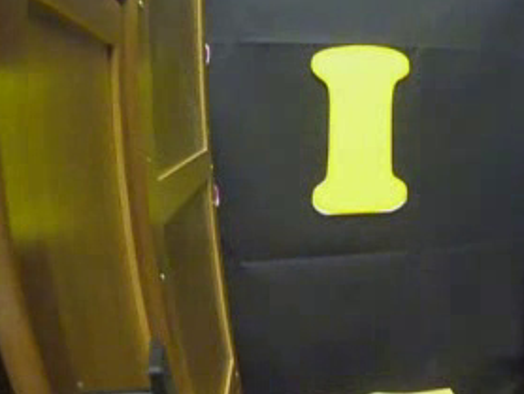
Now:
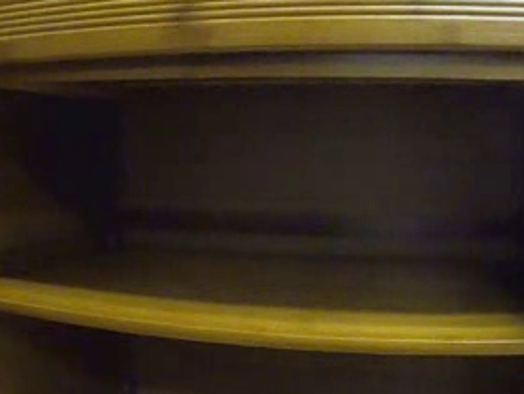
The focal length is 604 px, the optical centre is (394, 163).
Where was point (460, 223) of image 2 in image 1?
hidden
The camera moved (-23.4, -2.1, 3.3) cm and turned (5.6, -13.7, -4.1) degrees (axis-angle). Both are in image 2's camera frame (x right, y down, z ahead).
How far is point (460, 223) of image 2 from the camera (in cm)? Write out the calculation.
In image 1: hidden, so can't triangulate
Depth ~ 80.1 cm
